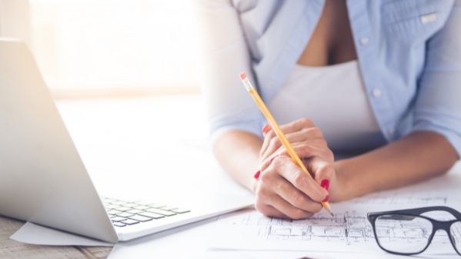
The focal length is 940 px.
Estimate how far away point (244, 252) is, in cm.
84.0
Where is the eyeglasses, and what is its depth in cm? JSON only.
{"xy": [458, 232], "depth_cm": 87.5}
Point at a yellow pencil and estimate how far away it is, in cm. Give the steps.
Pixel: (278, 131)
Edges: (241, 74), (333, 215)
Size in the image = sqrt((333 - 241)^2 + (215 - 74)^2) = 168 px
True size: about 17.1 cm
Distance = focal length * true size / size in the image = 940 * 17.1 / 168 = 95.7 cm
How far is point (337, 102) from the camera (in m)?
1.23
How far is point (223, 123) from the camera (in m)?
1.20
